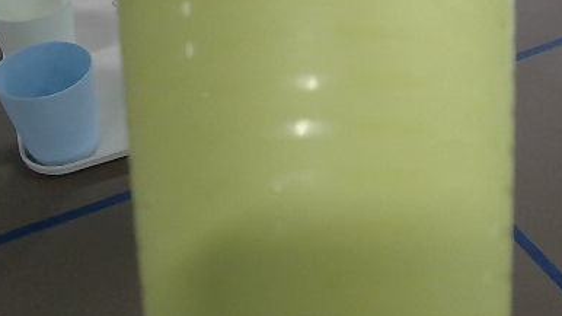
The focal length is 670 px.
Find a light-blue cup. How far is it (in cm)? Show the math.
Position in the image: (42, 85)
Edges: (37, 44), (56, 163)
Apparent span = √((56 - 37)² + (163 - 44)²) = 121 px
Actual span ≈ 10.1 cm
Distance from the camera = focal length · actual span / apparent span = 670 · 10.1 / 121 = 55.9 cm
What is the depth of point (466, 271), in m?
0.116
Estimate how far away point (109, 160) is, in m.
0.574
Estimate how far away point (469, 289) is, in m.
0.116
